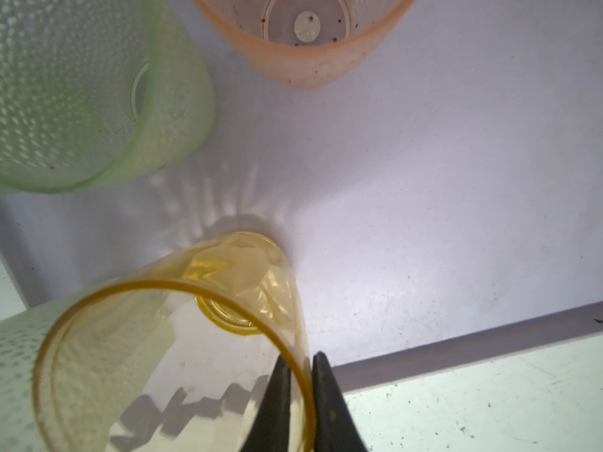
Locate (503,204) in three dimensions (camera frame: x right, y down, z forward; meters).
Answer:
(0.114, -0.012, 0.144)

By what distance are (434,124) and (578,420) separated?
0.220 metres

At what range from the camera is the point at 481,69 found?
0.129 meters

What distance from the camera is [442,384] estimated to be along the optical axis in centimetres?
17.9

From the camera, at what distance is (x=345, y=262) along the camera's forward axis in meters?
0.157

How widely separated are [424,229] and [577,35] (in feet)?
0.376

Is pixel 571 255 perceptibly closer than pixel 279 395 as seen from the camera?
No

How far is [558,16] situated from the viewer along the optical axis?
0.403 feet

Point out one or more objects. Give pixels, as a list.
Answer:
- amber glass (245, 269)

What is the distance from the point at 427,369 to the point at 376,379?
3.2 cm

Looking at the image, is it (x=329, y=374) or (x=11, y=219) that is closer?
(x=329, y=374)

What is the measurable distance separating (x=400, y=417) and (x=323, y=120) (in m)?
0.199

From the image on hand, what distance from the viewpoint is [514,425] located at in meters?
0.184

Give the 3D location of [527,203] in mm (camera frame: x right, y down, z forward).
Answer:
(128, -12, 144)

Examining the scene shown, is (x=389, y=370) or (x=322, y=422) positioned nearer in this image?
(x=322, y=422)

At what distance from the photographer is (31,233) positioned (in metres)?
0.159

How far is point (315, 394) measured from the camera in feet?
0.250

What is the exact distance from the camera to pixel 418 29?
0.126m
